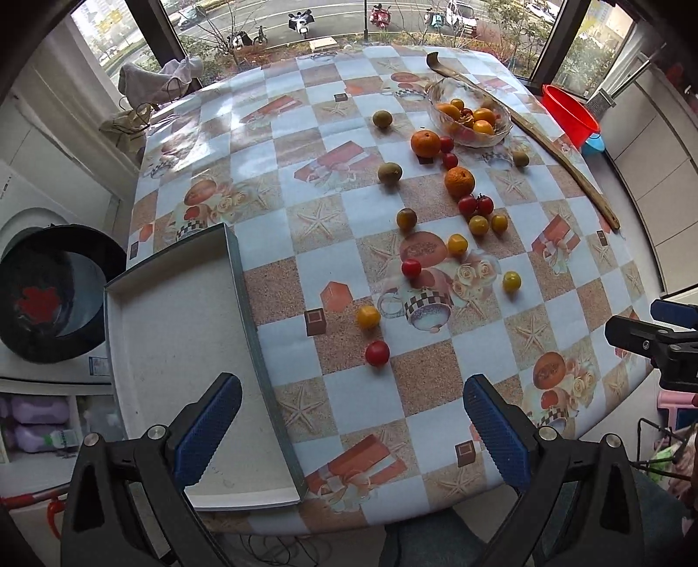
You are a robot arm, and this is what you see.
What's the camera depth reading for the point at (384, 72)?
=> 35.5 centimetres
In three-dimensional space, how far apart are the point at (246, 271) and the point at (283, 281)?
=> 4.6 centimetres
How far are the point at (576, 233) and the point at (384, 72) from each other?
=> 41.7 centimetres
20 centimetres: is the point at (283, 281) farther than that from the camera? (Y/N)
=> Y
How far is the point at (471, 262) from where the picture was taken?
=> 27.1 centimetres
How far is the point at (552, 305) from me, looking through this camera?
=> 25.6 centimetres
